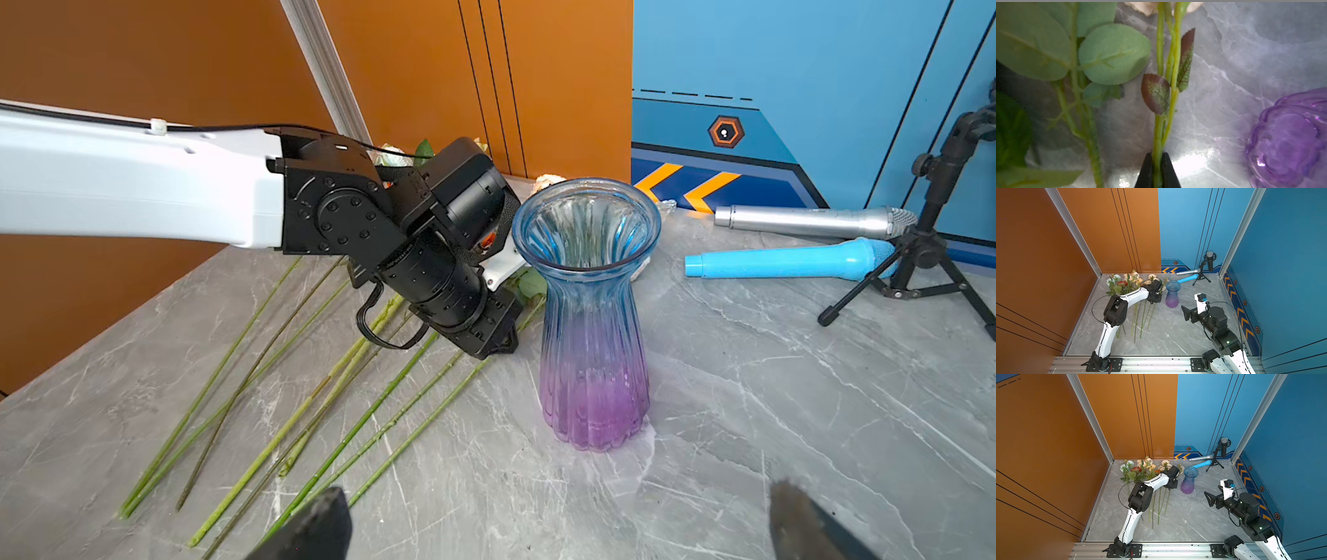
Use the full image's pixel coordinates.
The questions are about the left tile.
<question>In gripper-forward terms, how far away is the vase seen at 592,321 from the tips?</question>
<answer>Approximately 0.202 metres.</answer>
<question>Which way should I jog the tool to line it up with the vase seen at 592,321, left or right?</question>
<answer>Hmm, right.</answer>
